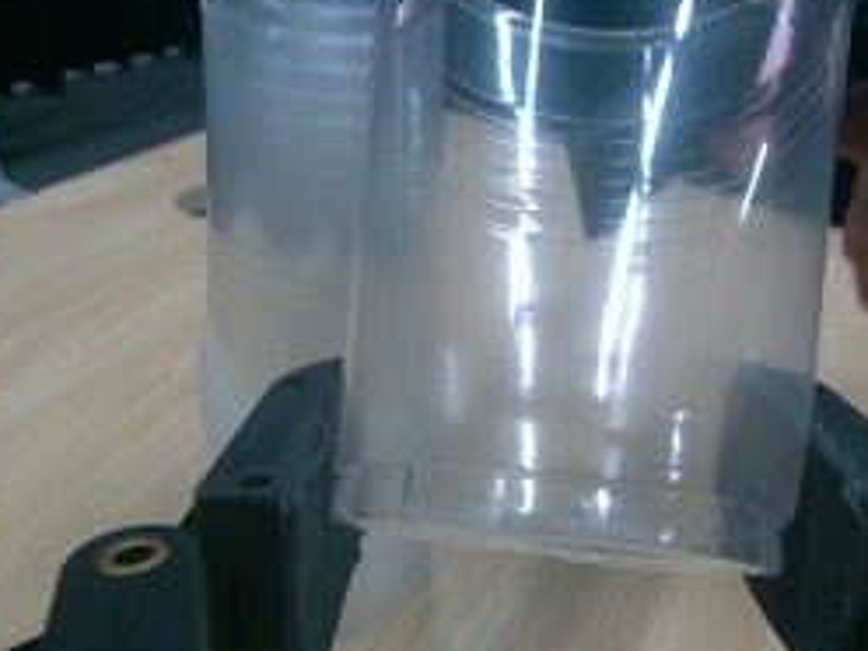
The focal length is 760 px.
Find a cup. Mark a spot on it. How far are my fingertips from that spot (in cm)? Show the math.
Where the fingertips would meet: pixel (537, 446), depth ≈ 11.4 cm
Cup: pixel (579, 418), depth ≈ 7.4 cm
Ahead = object depth - fingertip depth = 7.4 - 11.4 = -4.0 cm
Right of the fingertips ≈ 0.1 cm
Down from the fingertips ≈ -0.5 cm
Total distance = sqrt(ahead^2 + right^2 + down^2) = sqrt((-4.0)^2 + 0.1^2 + (-0.5)^2) = 4.0 cm
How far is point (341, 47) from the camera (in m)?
0.146
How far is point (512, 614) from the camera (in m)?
0.261
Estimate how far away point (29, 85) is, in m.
2.117
